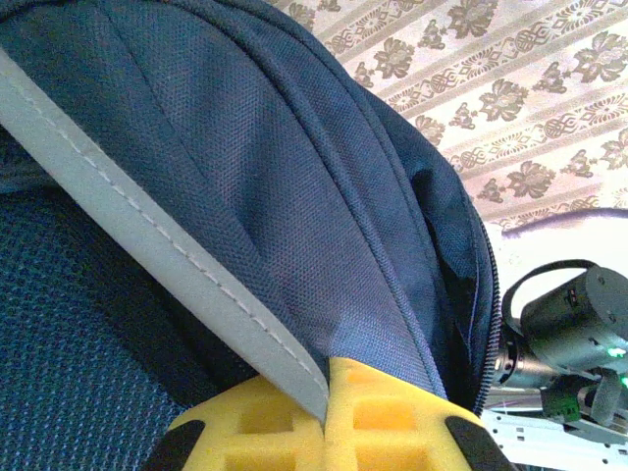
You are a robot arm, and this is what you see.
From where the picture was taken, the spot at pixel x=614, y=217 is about 612 mm away.
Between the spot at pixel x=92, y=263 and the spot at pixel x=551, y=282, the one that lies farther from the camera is the spot at pixel x=551, y=282.
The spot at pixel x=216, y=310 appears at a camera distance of 61 mm.
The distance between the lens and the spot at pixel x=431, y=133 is 684 mm.
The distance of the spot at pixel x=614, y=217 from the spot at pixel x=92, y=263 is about 751 mm.
